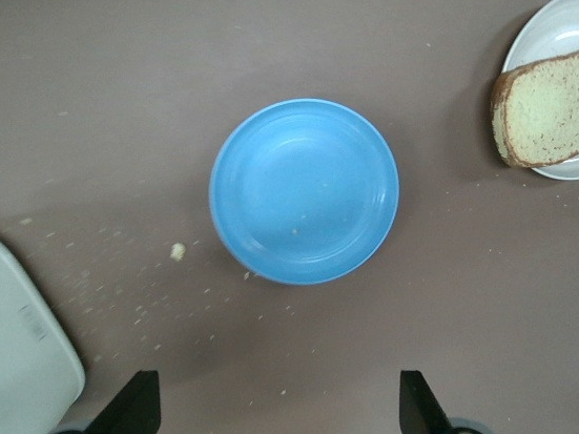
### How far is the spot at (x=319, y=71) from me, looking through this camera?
42.1 cm

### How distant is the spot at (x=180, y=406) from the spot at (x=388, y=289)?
29.7 cm

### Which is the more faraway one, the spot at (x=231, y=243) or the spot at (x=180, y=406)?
the spot at (x=180, y=406)

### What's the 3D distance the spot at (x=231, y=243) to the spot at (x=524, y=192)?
34.7 cm

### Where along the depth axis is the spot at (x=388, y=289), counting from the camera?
48.9 cm

